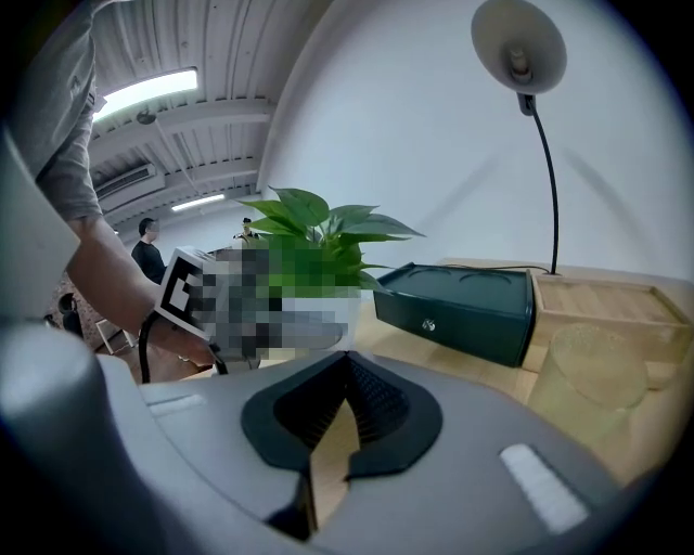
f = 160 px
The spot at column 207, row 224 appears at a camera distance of 3308 millimeters.
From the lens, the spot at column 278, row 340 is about 137 millimeters away.
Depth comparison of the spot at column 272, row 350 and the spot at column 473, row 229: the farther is the spot at column 473, row 229.
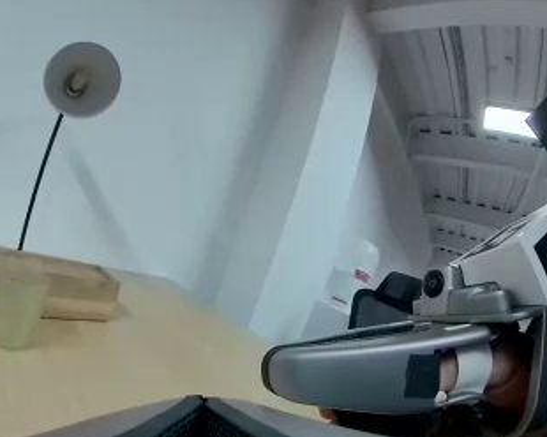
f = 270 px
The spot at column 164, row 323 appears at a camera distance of 515 millimeters.
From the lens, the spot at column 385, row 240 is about 3054 millimeters away.
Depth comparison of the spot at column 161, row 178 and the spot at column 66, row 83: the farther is the spot at column 161, row 178.
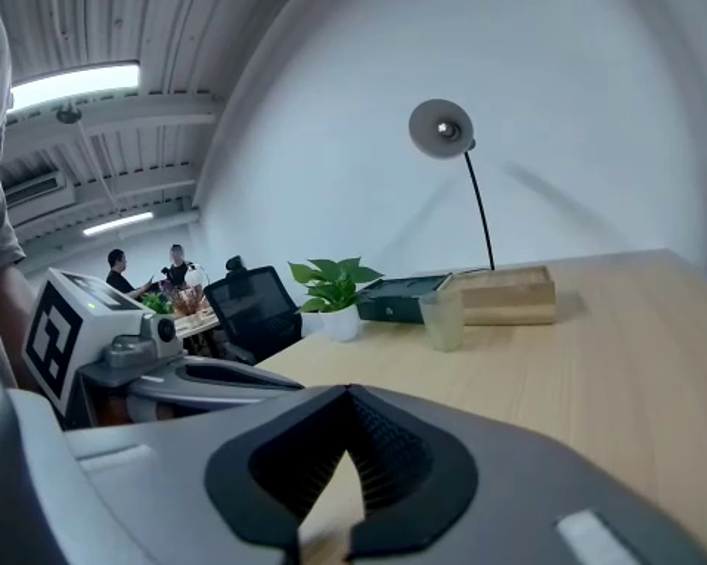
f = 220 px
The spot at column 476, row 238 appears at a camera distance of 796 millimeters.
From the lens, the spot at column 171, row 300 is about 1094 millimeters away.
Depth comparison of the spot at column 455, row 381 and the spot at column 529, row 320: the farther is the spot at column 529, row 320.
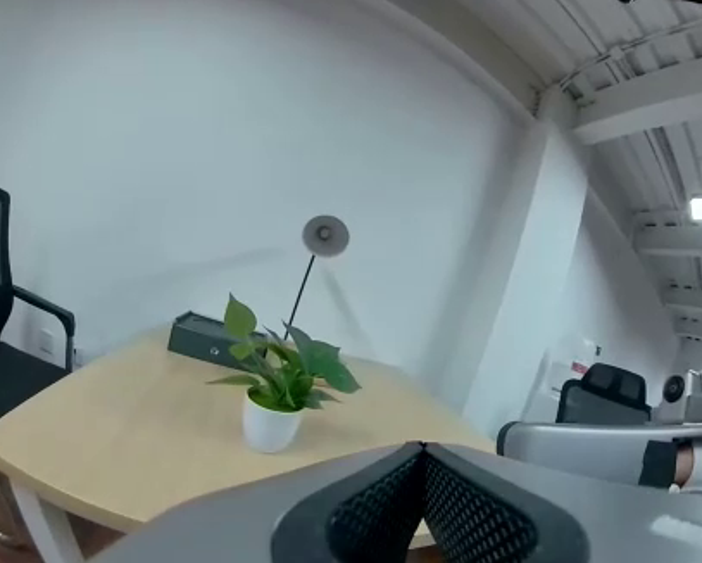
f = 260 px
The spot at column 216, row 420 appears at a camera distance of 412 millimeters.
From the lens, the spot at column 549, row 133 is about 1225 millimeters away.
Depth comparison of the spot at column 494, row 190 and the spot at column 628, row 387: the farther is the spot at column 494, row 190.
